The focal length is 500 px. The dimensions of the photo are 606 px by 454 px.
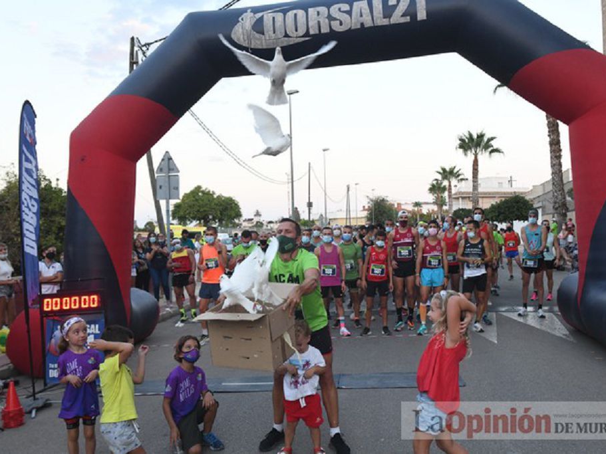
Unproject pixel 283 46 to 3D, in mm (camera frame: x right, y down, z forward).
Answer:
(-279, -2627, 7309)

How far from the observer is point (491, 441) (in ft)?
13.5

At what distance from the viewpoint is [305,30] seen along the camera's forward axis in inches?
285

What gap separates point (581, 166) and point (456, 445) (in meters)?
5.08

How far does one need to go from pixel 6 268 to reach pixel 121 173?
319 centimetres

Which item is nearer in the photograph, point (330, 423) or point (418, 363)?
point (330, 423)

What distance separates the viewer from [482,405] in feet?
15.8

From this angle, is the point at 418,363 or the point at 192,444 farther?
the point at 418,363

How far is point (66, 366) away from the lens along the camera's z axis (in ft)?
13.0

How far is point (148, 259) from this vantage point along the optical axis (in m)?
12.3

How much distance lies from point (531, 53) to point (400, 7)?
1896mm

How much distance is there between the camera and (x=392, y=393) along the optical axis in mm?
5268

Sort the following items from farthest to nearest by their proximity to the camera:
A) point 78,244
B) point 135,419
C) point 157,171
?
point 157,171
point 78,244
point 135,419

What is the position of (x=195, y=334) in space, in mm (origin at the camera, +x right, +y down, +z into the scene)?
(-1899, 1914, 8945)

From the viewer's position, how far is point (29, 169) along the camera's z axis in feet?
20.5

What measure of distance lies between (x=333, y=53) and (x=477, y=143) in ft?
120

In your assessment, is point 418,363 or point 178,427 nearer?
point 178,427

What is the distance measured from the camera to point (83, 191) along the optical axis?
729 cm

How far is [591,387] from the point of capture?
5169 mm

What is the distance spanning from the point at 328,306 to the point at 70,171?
5148mm

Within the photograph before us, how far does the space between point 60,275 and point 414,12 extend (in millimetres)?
7498

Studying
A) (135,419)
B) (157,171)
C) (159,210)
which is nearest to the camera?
(135,419)

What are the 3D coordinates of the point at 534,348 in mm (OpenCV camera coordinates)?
(3181, 1673, 6810)
